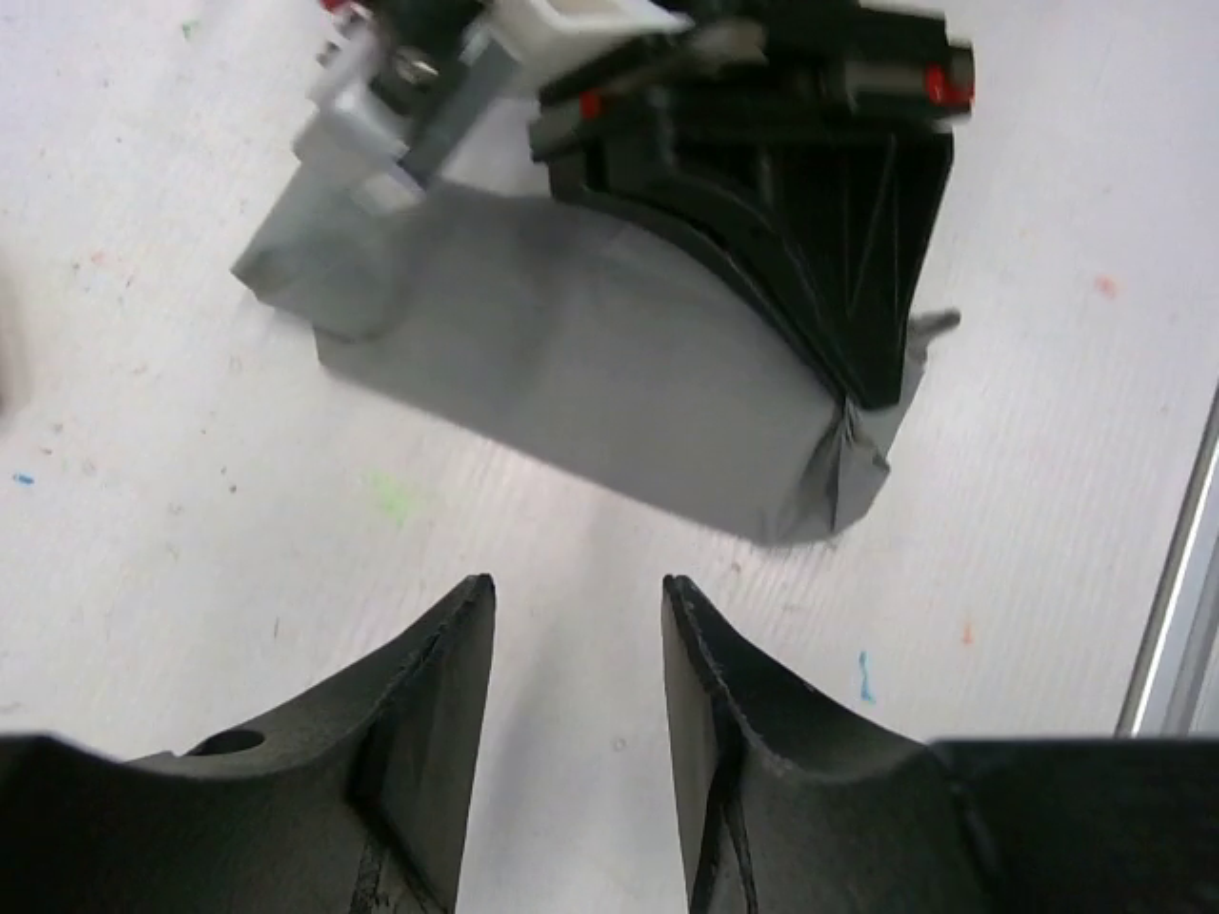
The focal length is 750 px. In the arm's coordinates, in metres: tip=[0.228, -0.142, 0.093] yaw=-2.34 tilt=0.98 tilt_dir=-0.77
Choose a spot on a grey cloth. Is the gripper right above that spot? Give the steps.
Grey cloth: pixel (519, 315)
Going straight down, the gripper lands at: (590, 578)
Offset right in the image: about -0.025 m
Offset up in the image: about 0.085 m
Image right, in the arm's axes = (cos(yaw), sin(yaw)) = (cos(-2.34), sin(-2.34)) = (-0.696, -0.718)
Image up, in the arm's axes = (-sin(yaw), cos(yaw)) = (0.718, -0.696)
Move = offset right * image right + offset up * image up = -0.025 * (-0.696, -0.718) + 0.085 * (0.718, -0.696) = (0.078, -0.041) m
Target = tip + move = (0.228, -0.142) + (0.078, -0.041) = (0.306, -0.183) m
Distance to move = sqrt(0.078^2 + (-0.041)^2) = 0.088 m
Lined up (within 0.02 m)? 0.088 >= 0.02, so no
